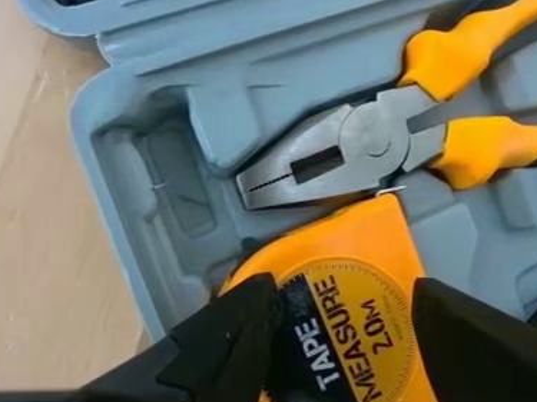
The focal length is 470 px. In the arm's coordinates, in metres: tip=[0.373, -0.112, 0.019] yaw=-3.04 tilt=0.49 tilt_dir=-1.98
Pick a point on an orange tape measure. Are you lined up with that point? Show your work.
Orange tape measure: pixel (338, 334)
Where the gripper would land: (350, 296)
Gap right in the picture: about -0.006 m
Gap up in the picture: about -0.006 m
Picture right, in the arm's axes = (cos(yaw), sin(yaw)) = (cos(-3.04), sin(-3.04)) = (-0.995, -0.101)
Picture up, in the arm's axes = (-sin(yaw), cos(yaw)) = (0.101, -0.995)
Move = gap right * picture right + gap up * picture up = -0.006 * (-0.995, -0.101) + (-0.006) * (0.101, -0.995) = (0.005, 0.007) m
New position = tip + move = (0.373, -0.112) + (0.005, 0.007) = (0.378, -0.105) m
Length of the move = sqrt(0.005^2 + 0.007^2) = 0.009 m
Lined up (within 0.02 m)? 0.009 < 0.02, so yes
